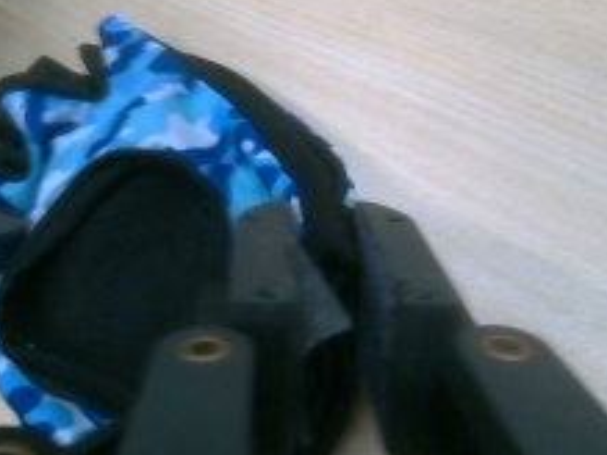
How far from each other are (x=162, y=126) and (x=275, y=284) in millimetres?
60

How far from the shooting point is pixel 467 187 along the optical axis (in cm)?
12.9

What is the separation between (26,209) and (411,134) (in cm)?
9.2

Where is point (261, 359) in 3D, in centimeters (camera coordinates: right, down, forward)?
(-0.5, 1.6, 7.4)

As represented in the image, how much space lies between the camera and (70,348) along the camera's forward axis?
0.350 ft

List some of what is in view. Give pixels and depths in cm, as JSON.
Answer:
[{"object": "glove", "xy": [151, 129], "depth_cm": 12.5}]

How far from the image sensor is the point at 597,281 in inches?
4.47

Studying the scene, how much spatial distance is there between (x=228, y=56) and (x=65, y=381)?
0.327ft

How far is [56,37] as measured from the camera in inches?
7.53

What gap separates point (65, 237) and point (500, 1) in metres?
0.11

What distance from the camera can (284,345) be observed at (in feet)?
0.24

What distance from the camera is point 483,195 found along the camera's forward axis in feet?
0.42

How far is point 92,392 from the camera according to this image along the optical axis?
3.83 inches

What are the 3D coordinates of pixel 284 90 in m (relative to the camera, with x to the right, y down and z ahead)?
(-0.005, -0.035, 0.153)

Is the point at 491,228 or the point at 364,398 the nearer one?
the point at 364,398

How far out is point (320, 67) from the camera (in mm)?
153

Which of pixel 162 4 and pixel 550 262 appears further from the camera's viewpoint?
pixel 162 4

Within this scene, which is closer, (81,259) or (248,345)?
(248,345)
